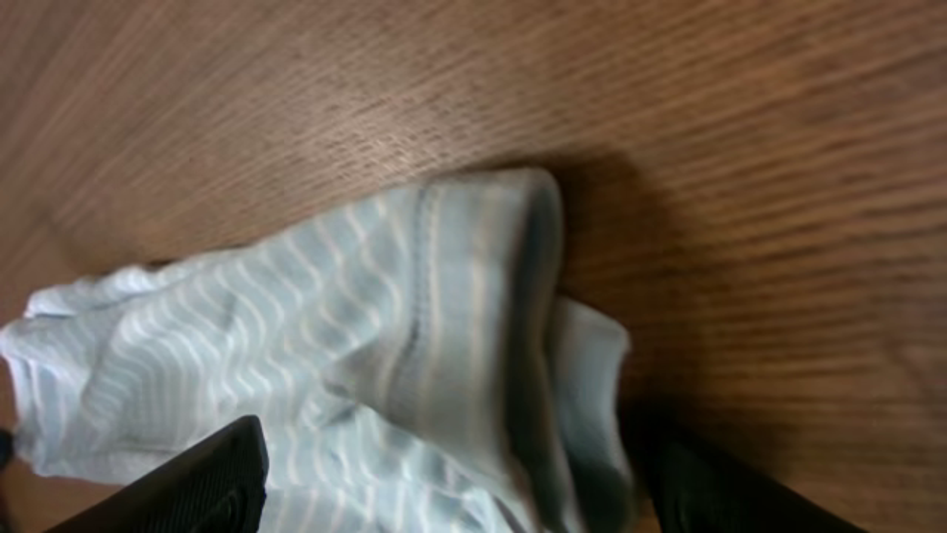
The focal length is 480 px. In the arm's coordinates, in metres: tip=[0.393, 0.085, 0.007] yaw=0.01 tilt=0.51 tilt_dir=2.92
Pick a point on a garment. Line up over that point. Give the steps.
Garment: pixel (376, 330)
Spot straight below the gripper: (467, 441)
Error right in the picture ≈ -0.031 m
Error up in the picture ≈ 0.012 m
Picture right, in the arm's axes = (cos(yaw), sin(yaw)) = (cos(0.01), sin(0.01)) = (1.000, 0.010)
Picture up, in the arm's axes = (-sin(yaw), cos(yaw)) = (-0.010, 1.000)
Move = error right × picture right + error up × picture up = -0.031 × (1.000, 0.010) + 0.012 × (-0.010, 1.000) = (-0.031, 0.012) m
New position = tip + move = (0.393, 0.085) + (-0.031, 0.012) = (0.362, 0.097) m
Length of the move = √((-0.031)² + 0.012²) = 0.033 m
Lined up before the move (within 0.02 m)? 0.033 ≥ 0.02, so no
